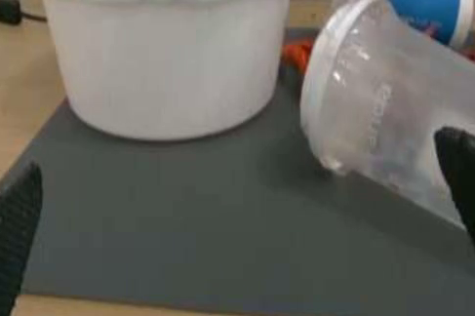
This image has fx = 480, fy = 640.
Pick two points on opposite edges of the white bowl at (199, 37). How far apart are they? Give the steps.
True size ~ 17.5 cm
Edges: (53, 37), (282, 37)
Size in the image = 282 - 53 = 229 px
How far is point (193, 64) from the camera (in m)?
0.331
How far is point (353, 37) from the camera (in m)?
0.272
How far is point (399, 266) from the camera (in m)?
0.246
